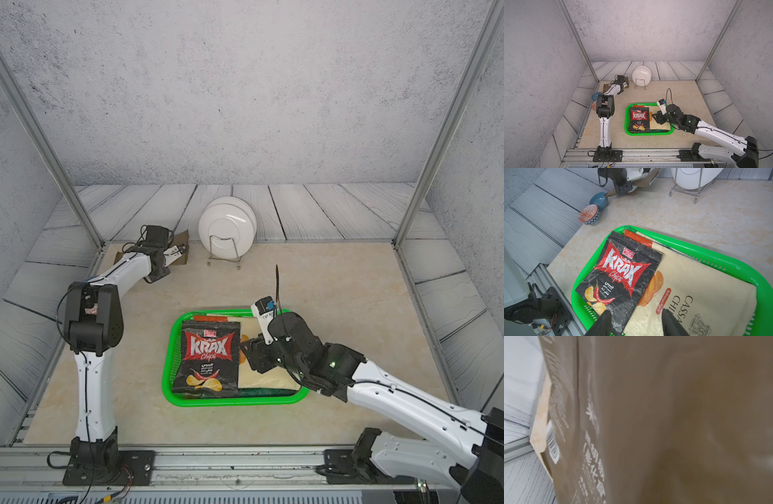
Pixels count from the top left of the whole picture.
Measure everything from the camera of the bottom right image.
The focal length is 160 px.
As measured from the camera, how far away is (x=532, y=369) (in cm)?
21.6

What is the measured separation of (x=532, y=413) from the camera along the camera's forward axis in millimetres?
289

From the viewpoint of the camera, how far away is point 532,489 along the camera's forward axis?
29.7 cm

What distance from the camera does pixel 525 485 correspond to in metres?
0.293

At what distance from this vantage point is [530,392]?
0.245m

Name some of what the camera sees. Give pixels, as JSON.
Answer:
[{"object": "brown bag", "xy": [697, 399]}]

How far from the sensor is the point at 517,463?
30.4cm
